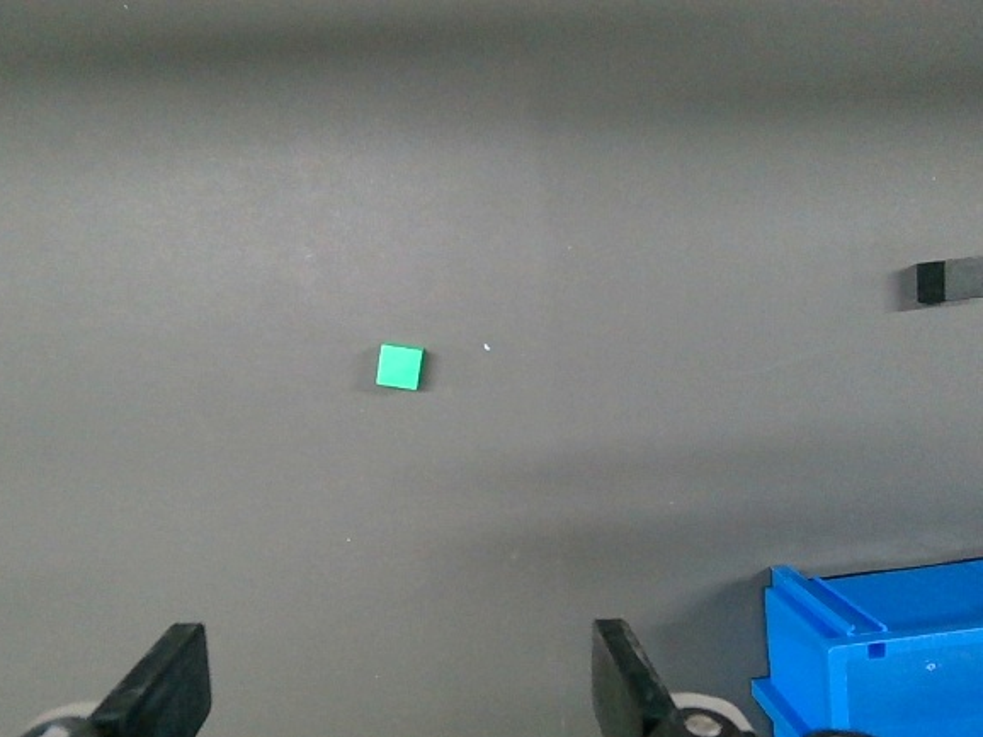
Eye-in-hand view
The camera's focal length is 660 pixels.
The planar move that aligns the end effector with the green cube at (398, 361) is 3.1 cm to the left and 7.3 cm up.
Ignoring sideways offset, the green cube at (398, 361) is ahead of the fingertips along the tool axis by 43.3 cm.
